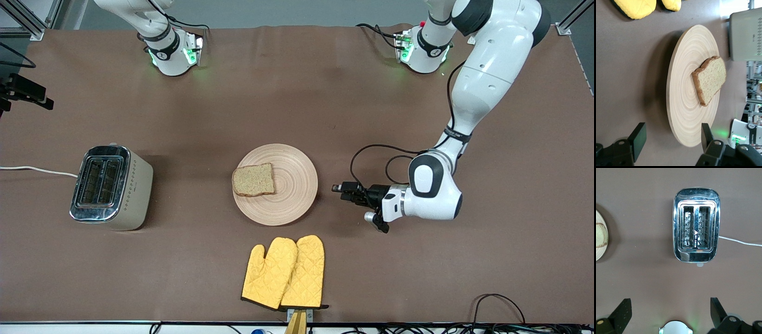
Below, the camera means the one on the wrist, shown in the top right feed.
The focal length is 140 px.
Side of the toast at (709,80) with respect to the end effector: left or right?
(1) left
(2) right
2

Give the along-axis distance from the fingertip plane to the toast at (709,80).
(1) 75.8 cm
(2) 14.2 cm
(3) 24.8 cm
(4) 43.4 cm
3

